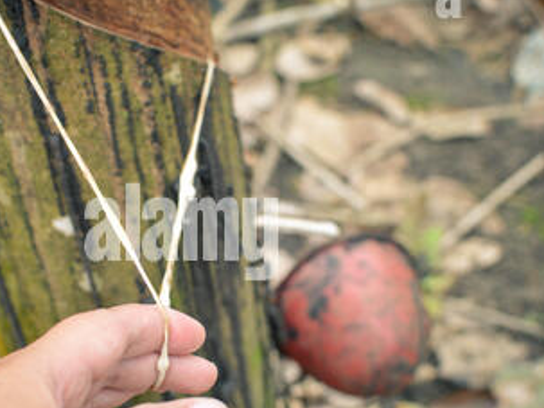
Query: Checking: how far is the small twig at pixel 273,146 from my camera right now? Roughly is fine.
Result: 43 cm
